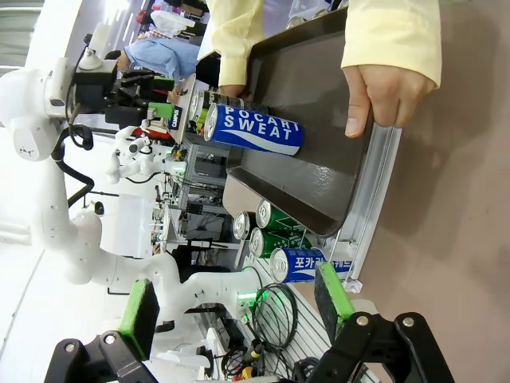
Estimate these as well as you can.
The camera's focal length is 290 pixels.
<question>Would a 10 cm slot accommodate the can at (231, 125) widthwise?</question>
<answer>yes</answer>
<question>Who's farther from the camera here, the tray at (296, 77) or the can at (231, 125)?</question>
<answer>the tray</answer>
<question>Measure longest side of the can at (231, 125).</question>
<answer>14.1 cm</answer>
